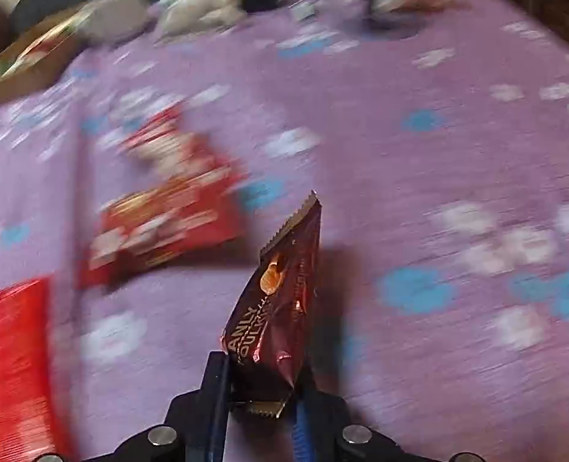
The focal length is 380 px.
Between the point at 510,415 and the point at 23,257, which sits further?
the point at 23,257

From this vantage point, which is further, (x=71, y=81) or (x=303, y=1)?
(x=303, y=1)

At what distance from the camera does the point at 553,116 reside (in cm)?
21.1

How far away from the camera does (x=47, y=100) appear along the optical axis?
0.317 meters

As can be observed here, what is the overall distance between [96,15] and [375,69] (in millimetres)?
345

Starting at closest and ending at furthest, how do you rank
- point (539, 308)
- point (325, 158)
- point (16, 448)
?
point (16, 448) < point (539, 308) < point (325, 158)

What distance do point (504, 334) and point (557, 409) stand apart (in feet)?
0.124

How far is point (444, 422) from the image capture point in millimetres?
106

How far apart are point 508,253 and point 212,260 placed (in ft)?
0.438

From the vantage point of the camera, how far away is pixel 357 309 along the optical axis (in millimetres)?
139

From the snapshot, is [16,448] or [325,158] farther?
[325,158]

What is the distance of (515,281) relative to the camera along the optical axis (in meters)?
0.139

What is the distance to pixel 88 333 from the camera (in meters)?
0.139

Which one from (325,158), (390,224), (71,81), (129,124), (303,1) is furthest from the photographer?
(303,1)

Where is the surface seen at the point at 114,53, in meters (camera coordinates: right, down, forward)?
(-0.190, -0.212, 0.370)

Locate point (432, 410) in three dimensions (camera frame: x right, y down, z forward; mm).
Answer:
(51, 59, 109)

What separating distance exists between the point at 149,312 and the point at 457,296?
12.6 centimetres

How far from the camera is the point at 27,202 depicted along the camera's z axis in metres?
0.205

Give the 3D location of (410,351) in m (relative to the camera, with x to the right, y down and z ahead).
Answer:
(0.046, 0.042, 0.125)

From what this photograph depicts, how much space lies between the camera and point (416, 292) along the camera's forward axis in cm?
14.1

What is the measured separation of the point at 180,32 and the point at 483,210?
0.368 metres

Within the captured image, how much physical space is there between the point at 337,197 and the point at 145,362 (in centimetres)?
11.3

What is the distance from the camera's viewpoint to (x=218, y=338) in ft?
0.444
